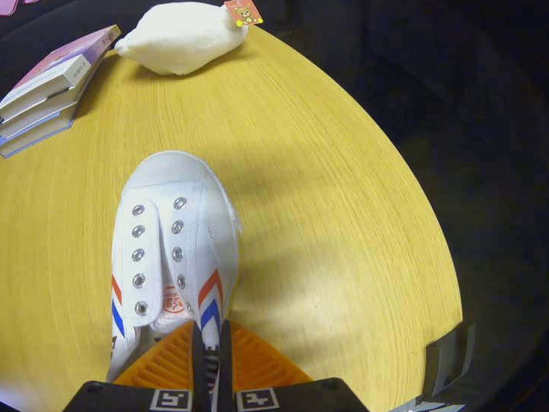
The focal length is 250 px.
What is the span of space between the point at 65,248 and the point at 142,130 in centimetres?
18.1

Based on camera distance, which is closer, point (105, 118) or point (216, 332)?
point (216, 332)

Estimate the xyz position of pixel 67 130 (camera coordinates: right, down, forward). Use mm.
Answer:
(-298, -145, 260)

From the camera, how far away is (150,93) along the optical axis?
0.949ft

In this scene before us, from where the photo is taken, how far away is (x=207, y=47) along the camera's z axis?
0.262 meters

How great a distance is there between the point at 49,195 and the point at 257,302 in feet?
0.916

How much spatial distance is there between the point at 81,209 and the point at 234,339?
0.218 metres

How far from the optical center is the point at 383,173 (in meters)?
0.233

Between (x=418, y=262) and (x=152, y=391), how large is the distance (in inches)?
8.75

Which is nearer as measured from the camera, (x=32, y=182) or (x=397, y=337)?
(x=397, y=337)

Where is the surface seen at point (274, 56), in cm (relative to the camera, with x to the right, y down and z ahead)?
(1.9, -27.7, 33.6)

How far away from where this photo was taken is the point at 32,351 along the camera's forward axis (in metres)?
0.117

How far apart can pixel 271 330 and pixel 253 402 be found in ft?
0.365

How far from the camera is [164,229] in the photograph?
144mm

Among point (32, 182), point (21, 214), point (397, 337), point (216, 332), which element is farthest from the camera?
point (32, 182)

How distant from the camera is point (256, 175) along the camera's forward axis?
0.736 ft

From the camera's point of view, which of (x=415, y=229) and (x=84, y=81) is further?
(x=84, y=81)

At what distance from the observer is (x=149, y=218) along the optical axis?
14.6cm

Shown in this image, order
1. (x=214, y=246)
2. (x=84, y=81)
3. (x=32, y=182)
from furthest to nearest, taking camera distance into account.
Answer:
1. (x=84, y=81)
2. (x=32, y=182)
3. (x=214, y=246)

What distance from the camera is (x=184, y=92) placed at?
0.287m

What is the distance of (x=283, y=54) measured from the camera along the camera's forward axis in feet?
1.120

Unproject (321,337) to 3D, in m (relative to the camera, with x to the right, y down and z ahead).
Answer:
(0.042, 0.111, 0.161)

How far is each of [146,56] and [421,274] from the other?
41.2 cm
